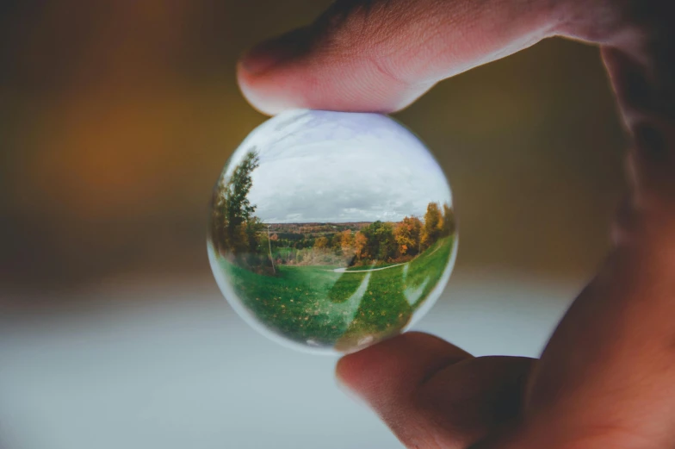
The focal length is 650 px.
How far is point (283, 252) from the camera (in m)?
0.128
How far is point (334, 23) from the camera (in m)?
0.134
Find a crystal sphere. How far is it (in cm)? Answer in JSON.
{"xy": [331, 229], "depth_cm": 12.7}
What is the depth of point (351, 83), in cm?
13.9
